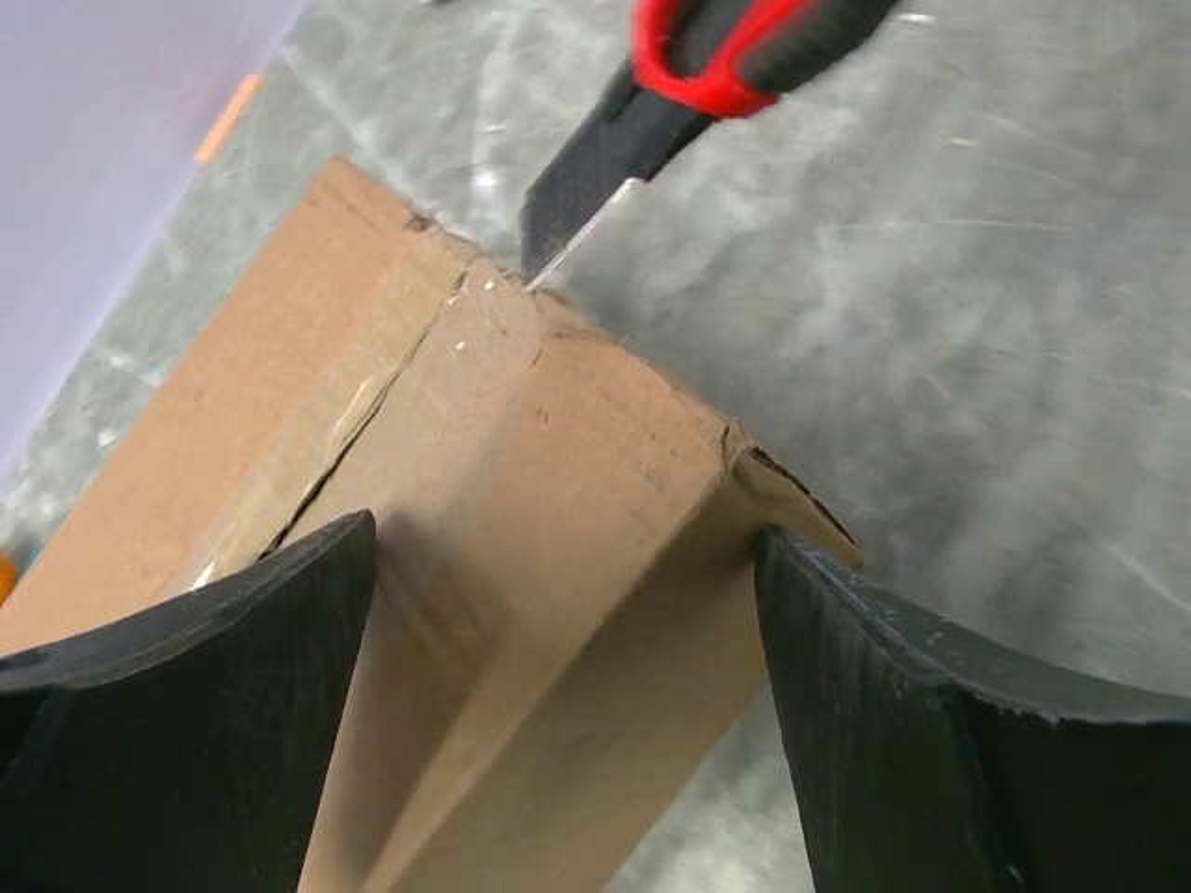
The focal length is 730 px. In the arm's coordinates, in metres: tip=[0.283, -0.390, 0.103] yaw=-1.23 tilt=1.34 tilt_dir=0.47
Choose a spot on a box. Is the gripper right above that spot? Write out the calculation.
Box: at (561, 655)
Where the gripper would land: (564, 537)
Gap right in the image ≈ 0.010 m
Gap up in the image ≈ -0.027 m
Image right, in the arm's axes = (cos(yaw), sin(yaw)) = (cos(-1.23), sin(-1.23)) = (0.334, -0.942)
Image up, in the arm's axes = (-sin(yaw), cos(yaw)) = (0.942, 0.334)
Move = gap right × image right + gap up × image up = 0.010 × (0.334, -0.942) + (-0.027) × (0.942, 0.334) = (-0.022, -0.018) m
Target = tip + move = (0.283, -0.390) + (-0.022, -0.018) = (0.261, -0.408) m
Distance to move = √((-0.022)² + (-0.018)²) = 0.028 m
Lined up (within 0.02 m)? 0.028 ≥ 0.02, so no
